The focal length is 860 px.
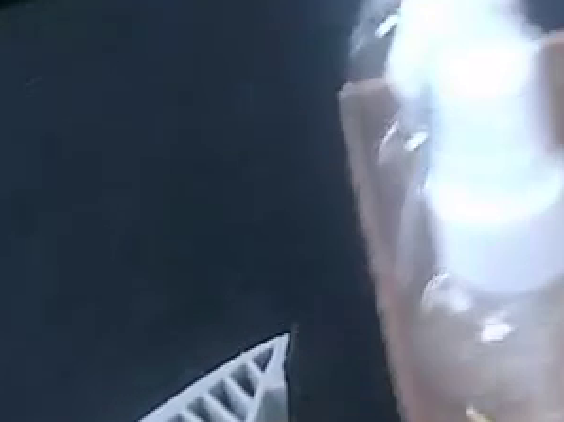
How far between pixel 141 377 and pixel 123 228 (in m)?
0.066

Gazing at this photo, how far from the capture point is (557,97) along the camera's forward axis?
0.286 meters

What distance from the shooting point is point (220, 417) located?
10.9 cm

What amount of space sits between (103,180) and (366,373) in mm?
141

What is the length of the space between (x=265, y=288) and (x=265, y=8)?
0.537 ft

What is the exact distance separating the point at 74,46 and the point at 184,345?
18.9 centimetres

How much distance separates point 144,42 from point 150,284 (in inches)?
5.70

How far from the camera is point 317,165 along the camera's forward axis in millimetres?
331

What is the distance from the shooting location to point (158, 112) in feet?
1.212

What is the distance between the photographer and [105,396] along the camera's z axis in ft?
0.930

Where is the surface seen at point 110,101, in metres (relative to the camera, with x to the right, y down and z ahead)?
(-0.073, -0.048, 0.383)

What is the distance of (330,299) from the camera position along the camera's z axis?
28.9 centimetres

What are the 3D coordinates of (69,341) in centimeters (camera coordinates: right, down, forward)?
(-7.1, 4.4, 30.1)

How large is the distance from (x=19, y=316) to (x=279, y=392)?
217 millimetres

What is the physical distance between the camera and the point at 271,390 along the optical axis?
4.54 inches

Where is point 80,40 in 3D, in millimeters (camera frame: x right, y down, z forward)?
(-94, -81, 420)

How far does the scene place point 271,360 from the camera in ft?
0.395

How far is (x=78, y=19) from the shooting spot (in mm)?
434
